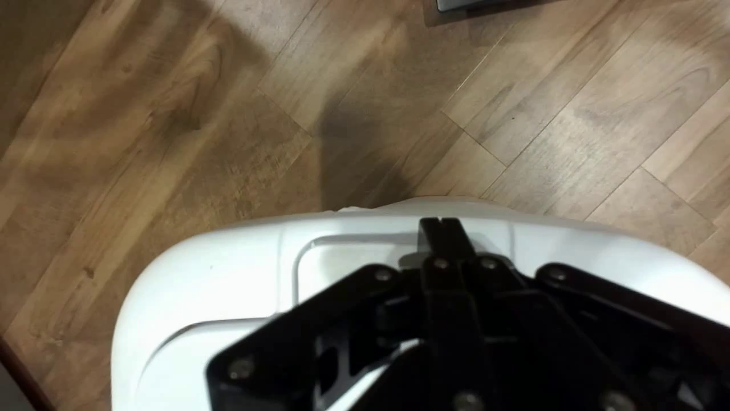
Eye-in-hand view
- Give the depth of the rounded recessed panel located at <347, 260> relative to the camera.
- 18.5 centimeters
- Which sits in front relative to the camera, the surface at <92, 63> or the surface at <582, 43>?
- the surface at <582, 43>
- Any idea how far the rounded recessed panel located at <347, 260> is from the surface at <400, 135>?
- 59.5 centimeters
